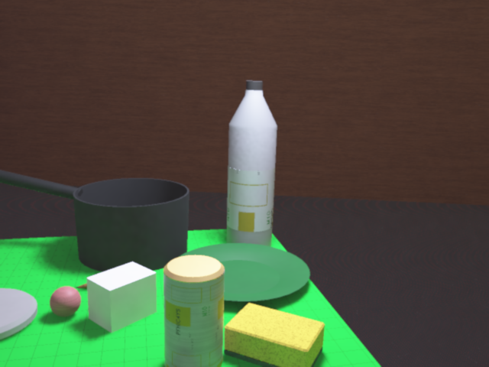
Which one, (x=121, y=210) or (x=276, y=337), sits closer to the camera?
(x=276, y=337)

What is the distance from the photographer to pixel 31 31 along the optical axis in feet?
12.611

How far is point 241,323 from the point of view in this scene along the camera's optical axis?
1.824 feet

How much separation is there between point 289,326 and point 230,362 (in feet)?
0.264

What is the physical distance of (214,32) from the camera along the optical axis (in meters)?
3.743

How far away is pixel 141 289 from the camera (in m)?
0.620

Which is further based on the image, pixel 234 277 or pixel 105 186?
pixel 105 186

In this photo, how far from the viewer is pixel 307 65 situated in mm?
3752

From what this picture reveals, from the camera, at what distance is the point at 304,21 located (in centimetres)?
367.5

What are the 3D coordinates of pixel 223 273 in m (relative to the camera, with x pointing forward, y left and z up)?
(0.503, 0.023, -0.097)

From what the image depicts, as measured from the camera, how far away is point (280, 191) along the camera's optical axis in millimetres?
4011

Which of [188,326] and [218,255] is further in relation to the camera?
[218,255]

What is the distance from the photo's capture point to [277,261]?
0.807m

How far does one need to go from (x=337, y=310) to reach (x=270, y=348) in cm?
167.4

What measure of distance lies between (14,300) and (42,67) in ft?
12.236

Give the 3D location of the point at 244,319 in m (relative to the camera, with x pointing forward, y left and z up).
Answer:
(0.565, 0.000, -0.164)

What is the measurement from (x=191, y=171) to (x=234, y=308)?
3402 mm
